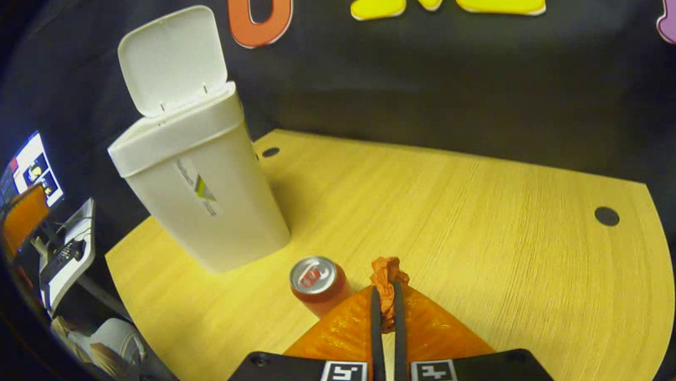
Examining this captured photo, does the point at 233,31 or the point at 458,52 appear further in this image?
the point at 233,31

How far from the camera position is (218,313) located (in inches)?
13.52

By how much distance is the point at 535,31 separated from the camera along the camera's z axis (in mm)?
247

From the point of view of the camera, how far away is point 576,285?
8.86 inches

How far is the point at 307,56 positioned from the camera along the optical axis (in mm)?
531

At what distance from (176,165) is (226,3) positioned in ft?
2.093

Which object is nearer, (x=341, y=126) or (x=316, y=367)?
(x=316, y=367)

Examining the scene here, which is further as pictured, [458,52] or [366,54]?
[366,54]

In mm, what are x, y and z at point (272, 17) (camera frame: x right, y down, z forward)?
(-183, -460, 498)

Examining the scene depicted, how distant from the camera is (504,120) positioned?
401mm

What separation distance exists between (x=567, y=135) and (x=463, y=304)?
383 millimetres

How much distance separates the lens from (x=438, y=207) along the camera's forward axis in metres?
0.426

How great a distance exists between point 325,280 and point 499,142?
17.29 inches

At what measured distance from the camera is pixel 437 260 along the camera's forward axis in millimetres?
343

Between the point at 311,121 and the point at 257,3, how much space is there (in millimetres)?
406

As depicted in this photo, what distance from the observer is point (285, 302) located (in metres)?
0.342

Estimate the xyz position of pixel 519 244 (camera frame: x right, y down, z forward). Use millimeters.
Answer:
(261, 97, 316)

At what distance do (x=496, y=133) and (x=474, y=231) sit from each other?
0.231 meters

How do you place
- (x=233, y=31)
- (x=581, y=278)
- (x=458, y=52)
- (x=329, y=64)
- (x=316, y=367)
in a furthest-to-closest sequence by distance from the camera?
(x=233, y=31) > (x=329, y=64) > (x=458, y=52) > (x=581, y=278) > (x=316, y=367)

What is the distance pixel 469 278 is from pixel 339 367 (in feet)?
0.980

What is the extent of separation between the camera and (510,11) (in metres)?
0.248

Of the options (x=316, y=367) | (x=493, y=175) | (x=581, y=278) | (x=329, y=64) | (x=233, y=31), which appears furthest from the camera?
(x=233, y=31)

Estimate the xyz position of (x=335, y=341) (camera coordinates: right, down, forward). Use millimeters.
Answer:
(-4, 68, 91)
